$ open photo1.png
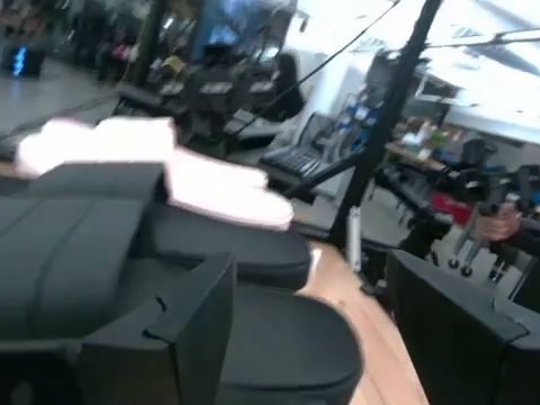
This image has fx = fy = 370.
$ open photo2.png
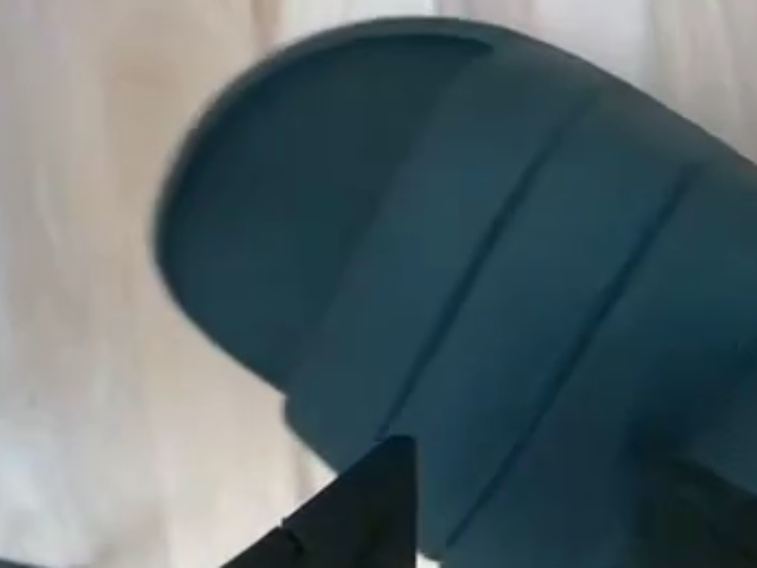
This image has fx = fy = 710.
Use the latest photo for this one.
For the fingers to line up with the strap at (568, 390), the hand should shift 0.8 cm right.
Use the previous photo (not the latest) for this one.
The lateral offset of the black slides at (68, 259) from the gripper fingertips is 8.6 cm left.
